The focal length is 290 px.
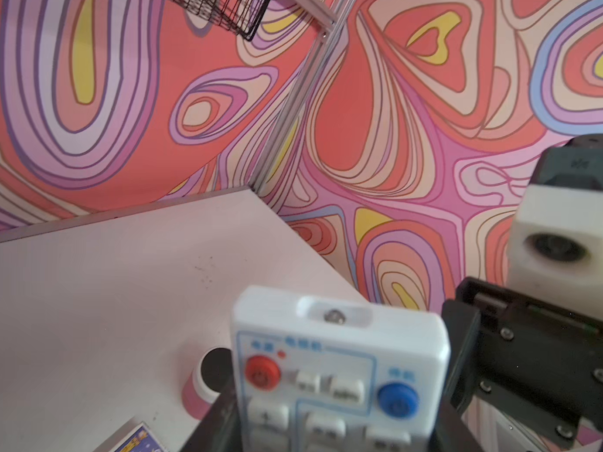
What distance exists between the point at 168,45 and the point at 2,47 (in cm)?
18.9

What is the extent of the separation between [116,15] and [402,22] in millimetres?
530

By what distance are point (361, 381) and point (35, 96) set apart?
1.653 feet

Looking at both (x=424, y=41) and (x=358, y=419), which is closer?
(x=358, y=419)

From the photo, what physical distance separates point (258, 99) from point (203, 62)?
17.9 centimetres

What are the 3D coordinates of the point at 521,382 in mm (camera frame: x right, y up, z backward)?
(126, -84, -159)

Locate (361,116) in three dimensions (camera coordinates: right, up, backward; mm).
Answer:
(149, 250, -696)

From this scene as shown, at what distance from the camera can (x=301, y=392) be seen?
69 mm

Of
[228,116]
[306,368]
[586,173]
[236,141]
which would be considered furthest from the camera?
[236,141]

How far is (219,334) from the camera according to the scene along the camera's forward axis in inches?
18.57

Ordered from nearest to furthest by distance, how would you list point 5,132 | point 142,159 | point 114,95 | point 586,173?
point 586,173 < point 5,132 < point 114,95 < point 142,159

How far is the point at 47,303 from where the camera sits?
395 millimetres

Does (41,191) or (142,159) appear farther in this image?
(142,159)

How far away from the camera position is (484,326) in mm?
166

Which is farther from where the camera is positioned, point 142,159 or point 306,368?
point 142,159

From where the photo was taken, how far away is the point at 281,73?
689mm

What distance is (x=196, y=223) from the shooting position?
2.064 ft

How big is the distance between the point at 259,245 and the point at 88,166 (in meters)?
0.331

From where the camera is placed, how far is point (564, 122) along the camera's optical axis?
49.8 cm

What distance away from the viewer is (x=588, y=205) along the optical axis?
0.319 ft

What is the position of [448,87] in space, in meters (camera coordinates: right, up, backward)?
(0.312, 0.274, -0.585)

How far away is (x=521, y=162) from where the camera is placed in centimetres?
54.6

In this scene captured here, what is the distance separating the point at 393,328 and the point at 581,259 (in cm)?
10.2
